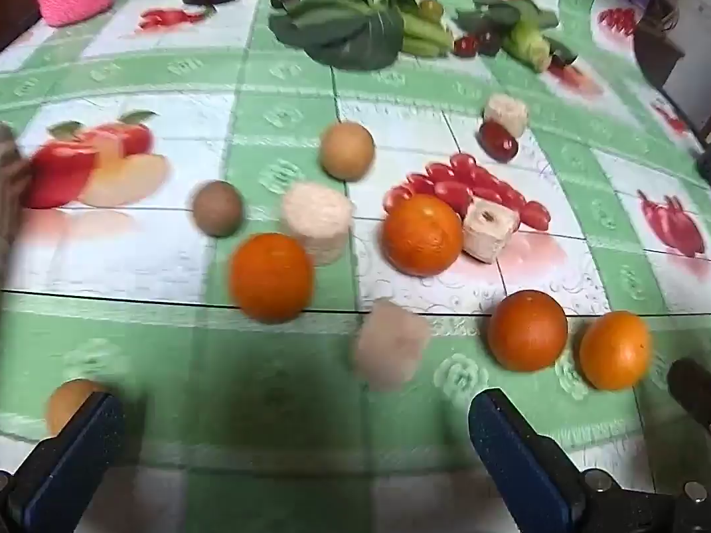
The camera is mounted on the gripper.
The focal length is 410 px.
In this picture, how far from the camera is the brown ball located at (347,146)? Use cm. around 17 centimeters
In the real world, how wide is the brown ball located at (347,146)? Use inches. around 1 inch
